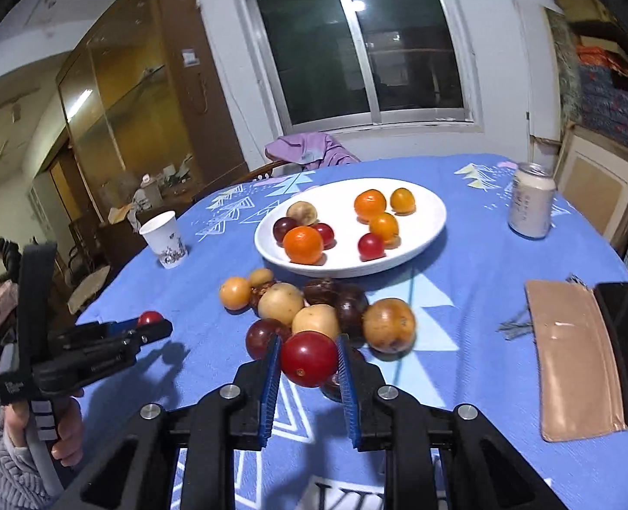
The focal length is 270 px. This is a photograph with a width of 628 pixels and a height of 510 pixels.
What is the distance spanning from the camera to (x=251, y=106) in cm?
134.5

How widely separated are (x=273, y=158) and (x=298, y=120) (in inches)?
17.60

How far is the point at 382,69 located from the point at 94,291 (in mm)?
2176

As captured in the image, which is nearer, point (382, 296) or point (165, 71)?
point (382, 296)

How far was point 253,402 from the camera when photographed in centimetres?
7.3

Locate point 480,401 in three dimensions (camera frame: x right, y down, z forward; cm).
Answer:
(11.8, 9.9, 13.8)

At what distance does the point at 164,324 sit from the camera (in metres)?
0.21

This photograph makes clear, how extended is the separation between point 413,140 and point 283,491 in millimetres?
1469

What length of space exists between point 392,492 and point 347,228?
345mm

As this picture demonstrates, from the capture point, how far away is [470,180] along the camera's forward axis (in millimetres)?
432

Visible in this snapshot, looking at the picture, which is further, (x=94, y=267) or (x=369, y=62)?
(x=94, y=267)

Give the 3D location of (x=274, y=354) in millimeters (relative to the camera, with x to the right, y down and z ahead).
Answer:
(-16, 40, 101)

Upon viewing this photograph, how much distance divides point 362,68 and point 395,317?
1.47 metres

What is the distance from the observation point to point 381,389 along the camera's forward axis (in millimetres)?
77

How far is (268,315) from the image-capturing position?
234 mm

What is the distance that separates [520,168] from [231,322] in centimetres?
39.8

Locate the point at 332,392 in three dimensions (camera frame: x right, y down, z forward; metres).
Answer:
(0.014, 0.096, 0.170)

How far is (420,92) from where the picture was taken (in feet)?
3.88

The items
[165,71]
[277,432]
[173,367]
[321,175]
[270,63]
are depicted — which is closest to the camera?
[277,432]

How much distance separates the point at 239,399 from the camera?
2.82 inches

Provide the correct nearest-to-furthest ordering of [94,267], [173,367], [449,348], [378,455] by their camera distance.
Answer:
[378,455], [449,348], [173,367], [94,267]

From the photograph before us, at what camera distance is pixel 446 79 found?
108.9cm

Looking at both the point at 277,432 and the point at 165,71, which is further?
the point at 165,71
